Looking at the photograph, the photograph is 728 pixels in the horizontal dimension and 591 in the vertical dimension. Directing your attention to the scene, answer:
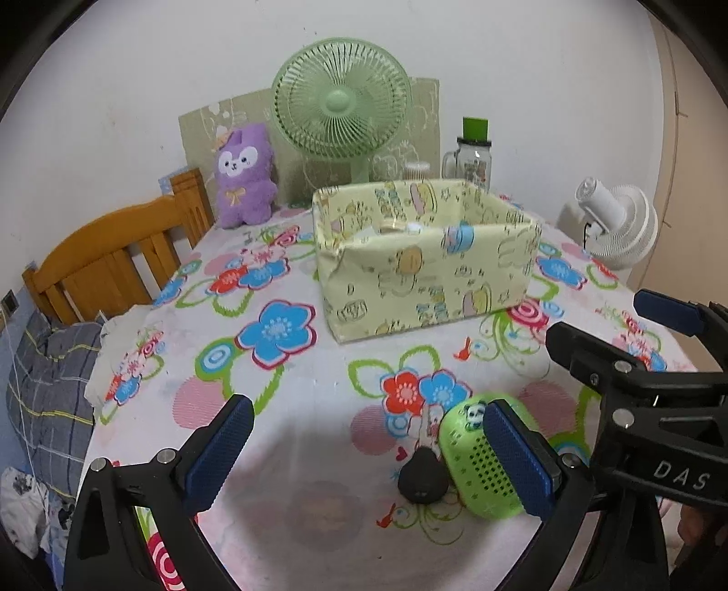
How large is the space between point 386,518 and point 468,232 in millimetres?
203

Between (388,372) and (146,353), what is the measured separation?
27.6 cm

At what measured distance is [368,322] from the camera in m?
0.234

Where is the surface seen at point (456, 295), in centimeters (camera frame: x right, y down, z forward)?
(7.7, -2.0, 23.3)

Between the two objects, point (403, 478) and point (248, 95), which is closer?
point (403, 478)

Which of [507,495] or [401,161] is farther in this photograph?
[401,161]

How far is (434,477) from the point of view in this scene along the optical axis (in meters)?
0.147

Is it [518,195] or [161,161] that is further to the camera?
[518,195]

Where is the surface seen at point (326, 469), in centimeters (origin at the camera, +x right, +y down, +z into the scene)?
(-2.7, 9.9, 16.4)

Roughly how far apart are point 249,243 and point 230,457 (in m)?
0.428

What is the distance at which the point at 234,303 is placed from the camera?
0.308 m

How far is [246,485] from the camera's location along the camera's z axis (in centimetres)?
15.3

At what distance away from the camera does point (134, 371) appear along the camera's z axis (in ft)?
0.757

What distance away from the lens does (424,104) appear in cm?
48.7

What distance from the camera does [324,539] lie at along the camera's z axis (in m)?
0.127

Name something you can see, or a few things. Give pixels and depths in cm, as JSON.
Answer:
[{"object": "gadget", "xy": [473, 454], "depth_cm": 15.5}]

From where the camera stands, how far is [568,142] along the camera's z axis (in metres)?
0.544

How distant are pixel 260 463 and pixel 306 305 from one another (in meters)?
0.173
